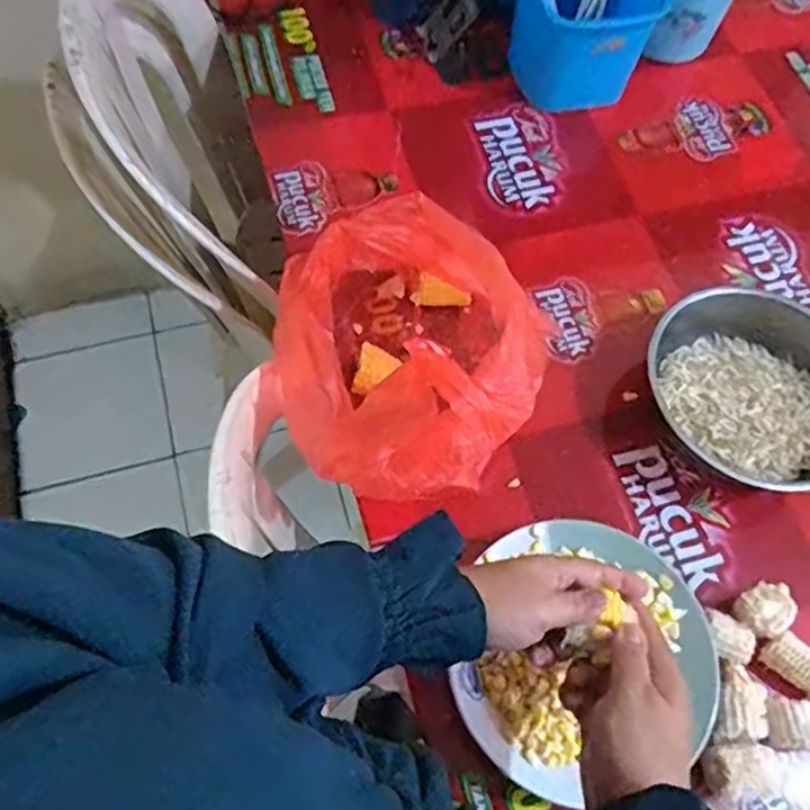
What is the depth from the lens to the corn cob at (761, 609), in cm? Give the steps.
Opposite edges: (731, 609), (798, 609)
Actual size across the view ~ 5.5 cm
Apparent size = 798 - 731 = 67 px
Focal length ~ 710 px
Distance = focal length * actual size / apparent size = 710 * 5.5 / 67 = 58.3 cm
